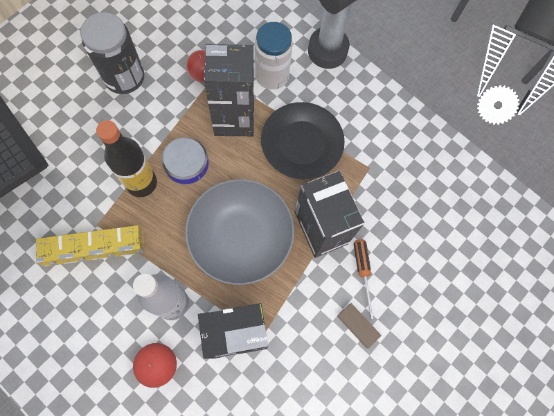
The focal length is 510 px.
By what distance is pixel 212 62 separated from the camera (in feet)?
2.652

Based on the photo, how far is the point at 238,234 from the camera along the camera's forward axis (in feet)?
3.076

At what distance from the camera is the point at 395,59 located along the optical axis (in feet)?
6.619

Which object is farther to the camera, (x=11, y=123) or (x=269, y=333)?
(x=11, y=123)

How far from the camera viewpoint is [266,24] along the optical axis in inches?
36.11

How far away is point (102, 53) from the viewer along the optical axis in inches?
34.58

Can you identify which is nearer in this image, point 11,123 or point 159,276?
point 159,276

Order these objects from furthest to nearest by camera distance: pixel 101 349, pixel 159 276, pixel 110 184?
1. pixel 110 184
2. pixel 101 349
3. pixel 159 276

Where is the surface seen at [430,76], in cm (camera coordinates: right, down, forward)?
(60.5, -51.8, 200.1)

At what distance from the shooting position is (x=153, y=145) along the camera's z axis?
98.6cm

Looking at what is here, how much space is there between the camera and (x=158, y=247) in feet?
3.047

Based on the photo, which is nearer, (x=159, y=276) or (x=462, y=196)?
(x=159, y=276)

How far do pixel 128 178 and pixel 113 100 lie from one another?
0.237 metres

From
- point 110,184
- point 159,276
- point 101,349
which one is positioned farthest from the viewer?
point 110,184

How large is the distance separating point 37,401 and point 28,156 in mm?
439

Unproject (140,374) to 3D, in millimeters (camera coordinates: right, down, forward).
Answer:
(-217, 266, 809)

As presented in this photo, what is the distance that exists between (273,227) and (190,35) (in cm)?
44.9

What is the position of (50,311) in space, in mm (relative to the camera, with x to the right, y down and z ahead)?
(-398, 182, 890)

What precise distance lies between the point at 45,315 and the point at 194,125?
44.2cm

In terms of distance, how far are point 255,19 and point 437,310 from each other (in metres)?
0.692

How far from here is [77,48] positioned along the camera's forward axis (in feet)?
3.413

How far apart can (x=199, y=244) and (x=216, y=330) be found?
0.212 meters

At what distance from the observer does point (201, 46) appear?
105.3 cm
